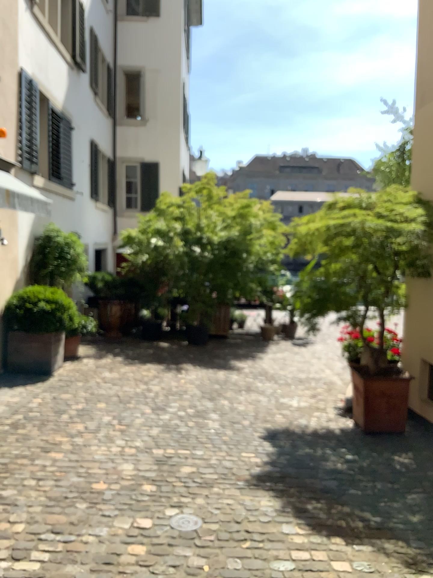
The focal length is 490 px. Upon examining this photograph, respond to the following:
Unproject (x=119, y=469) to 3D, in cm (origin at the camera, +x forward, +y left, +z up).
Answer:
(350, 70, -131)

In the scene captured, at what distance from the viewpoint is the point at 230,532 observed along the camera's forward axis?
2.69 metres

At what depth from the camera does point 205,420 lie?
4.94 m

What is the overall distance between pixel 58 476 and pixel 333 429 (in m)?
2.65

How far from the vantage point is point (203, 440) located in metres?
4.27

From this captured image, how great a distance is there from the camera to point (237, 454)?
396 centimetres

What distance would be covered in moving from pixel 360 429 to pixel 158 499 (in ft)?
8.08

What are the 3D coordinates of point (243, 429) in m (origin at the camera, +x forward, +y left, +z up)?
(4.67, -0.25, -1.36)

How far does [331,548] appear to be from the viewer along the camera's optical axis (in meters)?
2.60

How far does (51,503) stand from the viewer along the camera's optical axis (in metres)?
2.94

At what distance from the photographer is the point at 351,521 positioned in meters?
2.91

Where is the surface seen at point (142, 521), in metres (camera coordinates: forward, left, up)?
(2.76, 0.43, -1.32)

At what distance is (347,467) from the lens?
3.77 metres

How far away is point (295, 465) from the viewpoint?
148 inches
